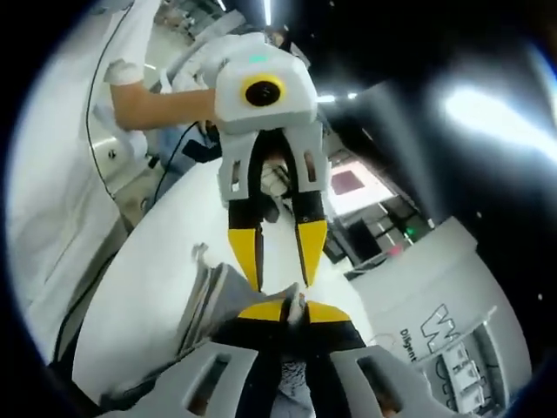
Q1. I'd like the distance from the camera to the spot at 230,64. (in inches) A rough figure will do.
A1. 3 inches.

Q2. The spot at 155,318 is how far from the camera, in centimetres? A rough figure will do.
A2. 12 centimetres.

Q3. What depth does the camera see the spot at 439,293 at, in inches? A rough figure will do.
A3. 70 inches.

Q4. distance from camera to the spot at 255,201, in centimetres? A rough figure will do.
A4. 14 centimetres.

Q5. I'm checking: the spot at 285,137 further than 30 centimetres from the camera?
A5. No.

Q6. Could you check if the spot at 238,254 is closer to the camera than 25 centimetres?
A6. Yes.

